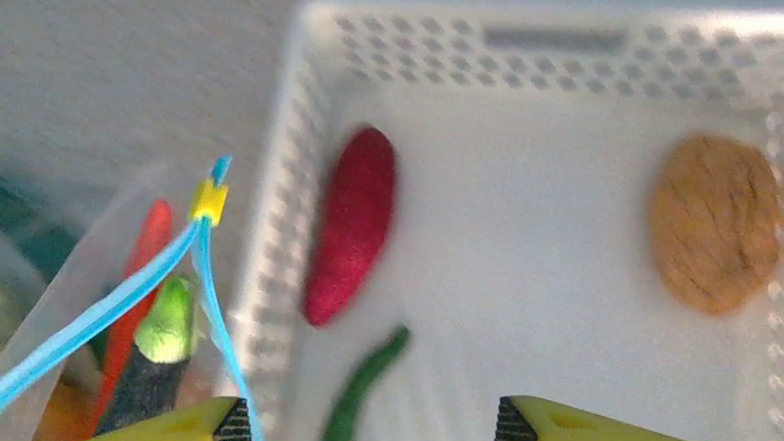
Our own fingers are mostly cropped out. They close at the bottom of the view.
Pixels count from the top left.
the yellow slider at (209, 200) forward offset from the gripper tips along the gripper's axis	97 mm
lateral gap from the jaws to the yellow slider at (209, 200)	56 mm left
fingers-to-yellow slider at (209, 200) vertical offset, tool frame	3 mm up
